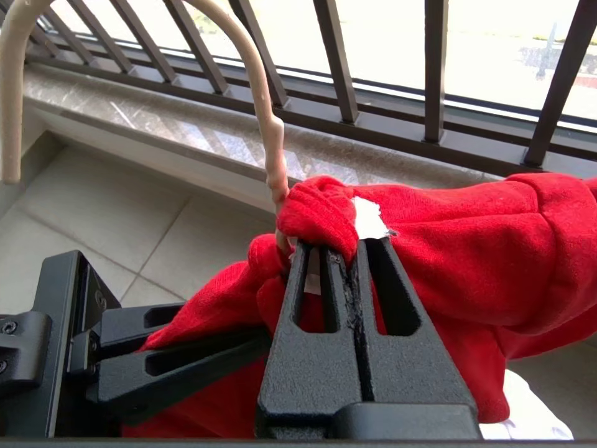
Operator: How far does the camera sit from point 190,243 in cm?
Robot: 101.4 centimetres.
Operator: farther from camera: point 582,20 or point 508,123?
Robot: Point 508,123.
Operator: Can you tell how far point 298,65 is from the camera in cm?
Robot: 63.6 centimetres.
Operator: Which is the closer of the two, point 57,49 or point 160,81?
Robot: Point 160,81.
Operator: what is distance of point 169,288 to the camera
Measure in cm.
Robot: 96.4 centimetres.
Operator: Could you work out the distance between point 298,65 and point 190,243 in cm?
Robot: 55.3 centimetres.
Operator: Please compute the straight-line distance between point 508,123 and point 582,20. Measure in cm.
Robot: 23.1 centimetres.
